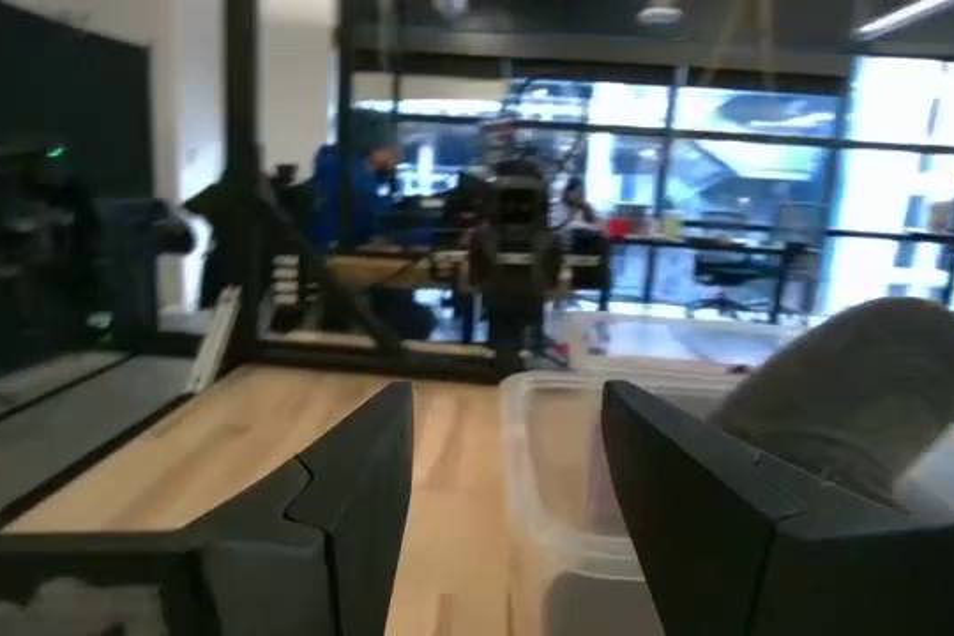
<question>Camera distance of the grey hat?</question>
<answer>~250 millimeters</answer>
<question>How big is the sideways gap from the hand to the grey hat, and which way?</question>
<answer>164 millimeters to the right</answer>
